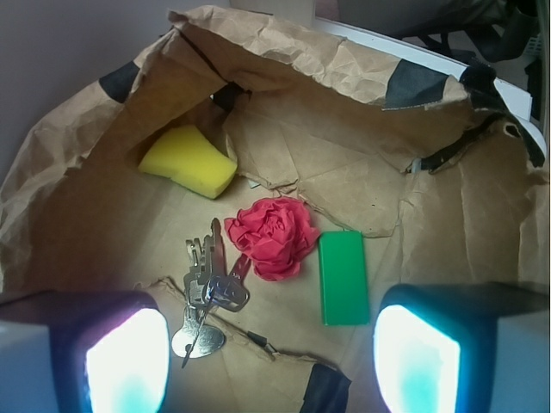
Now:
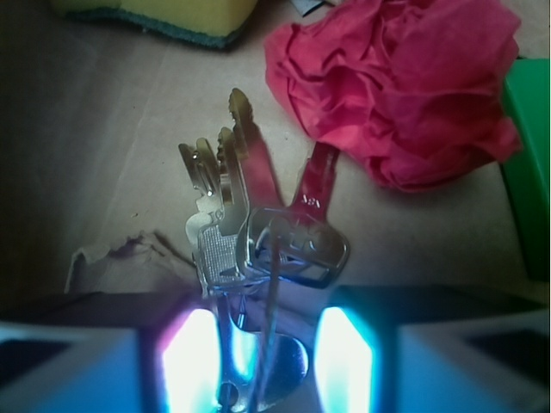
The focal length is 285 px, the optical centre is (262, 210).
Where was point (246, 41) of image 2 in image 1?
[224, 195]
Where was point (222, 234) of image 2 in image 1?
[198, 284]
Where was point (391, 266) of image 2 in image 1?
[265, 307]
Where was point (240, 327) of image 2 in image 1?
[199, 322]
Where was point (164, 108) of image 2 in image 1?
[182, 220]
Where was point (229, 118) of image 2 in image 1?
[210, 231]
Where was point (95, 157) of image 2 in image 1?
[146, 237]
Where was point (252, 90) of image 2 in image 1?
[222, 219]
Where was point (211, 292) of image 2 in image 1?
[190, 306]
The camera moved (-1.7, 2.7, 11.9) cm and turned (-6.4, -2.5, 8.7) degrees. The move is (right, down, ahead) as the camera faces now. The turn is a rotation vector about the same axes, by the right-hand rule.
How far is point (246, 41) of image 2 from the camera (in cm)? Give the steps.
In image 1: (224, 195)
Lens distortion: small
Without the rotation = (224, 195) rotated by (6.4, 2.5, -8.7) degrees = (232, 168)
Parallax in y = 168 − 41 = 127 px
Pixels from centre = 168 − 210 = -42 px
Depth = (focal length × move down − pixels from centre × move ahead) ÷ parallax = (285 × 2.7 − (-42) × 11.9) ÷ 127 = (769.5 − (-499.8)) ÷ 127 = 1269.3 ÷ 127 = 10.0 cm
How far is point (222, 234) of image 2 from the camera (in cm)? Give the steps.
In image 1: (198, 284)
Lens distortion: small
Without the rotation = (198, 284) rotated by (6.4, 2.5, -8.7) degrees = (221, 258)
Parallax in y = 258 − 234 = 24 px
Pixels from centre = 258 − 210 = 48 px
Depth = (focal length × move down − pixels from centre × move ahead) ÷ parallax = (285 × 2.7 − 48 × 11.9) ÷ 24 = (769.5 − 571.2) ÷ 24 = 198.3 ÷ 24 = 8.3 cm
